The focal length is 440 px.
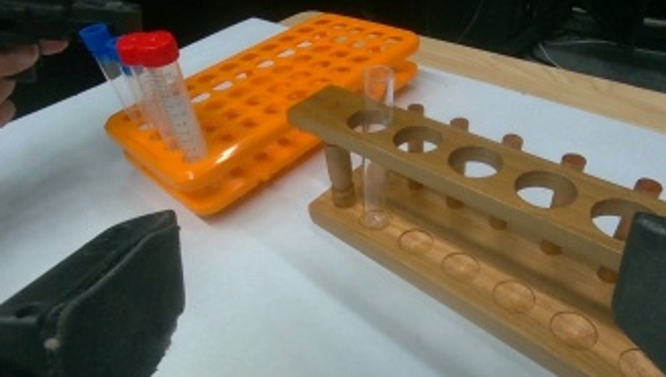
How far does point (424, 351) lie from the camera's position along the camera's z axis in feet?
0.701

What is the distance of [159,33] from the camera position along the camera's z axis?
24.1cm

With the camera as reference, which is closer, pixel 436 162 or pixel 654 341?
pixel 654 341

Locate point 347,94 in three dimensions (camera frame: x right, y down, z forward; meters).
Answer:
(0.008, -0.051, 0.243)

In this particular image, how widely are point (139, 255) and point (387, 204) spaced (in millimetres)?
212

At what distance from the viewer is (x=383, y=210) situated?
25.7 cm

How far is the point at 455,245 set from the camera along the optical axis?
9.54 inches

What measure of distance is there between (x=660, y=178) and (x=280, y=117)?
0.256 metres

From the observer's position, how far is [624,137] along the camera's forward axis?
0.315 metres

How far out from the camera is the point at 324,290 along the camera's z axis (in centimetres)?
25.1

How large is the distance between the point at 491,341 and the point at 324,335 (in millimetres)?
84

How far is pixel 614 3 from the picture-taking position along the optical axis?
151.0 centimetres

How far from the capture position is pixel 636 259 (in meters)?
0.078

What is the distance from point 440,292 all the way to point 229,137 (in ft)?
0.563

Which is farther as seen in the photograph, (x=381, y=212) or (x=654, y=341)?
(x=381, y=212)

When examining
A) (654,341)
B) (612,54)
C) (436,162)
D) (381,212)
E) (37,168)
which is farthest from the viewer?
(612,54)

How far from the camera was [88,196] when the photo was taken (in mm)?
355

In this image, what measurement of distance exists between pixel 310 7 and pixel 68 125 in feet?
4.267

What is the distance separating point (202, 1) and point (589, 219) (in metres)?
1.286

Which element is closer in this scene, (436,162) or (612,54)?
(436,162)

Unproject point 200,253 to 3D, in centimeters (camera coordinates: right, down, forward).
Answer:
(-8.5, 4.2, 28.9)

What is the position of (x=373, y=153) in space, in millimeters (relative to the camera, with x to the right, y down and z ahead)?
(19, -16, 206)

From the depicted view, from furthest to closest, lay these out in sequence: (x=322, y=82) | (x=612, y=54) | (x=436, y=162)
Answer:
(x=612, y=54) → (x=322, y=82) → (x=436, y=162)
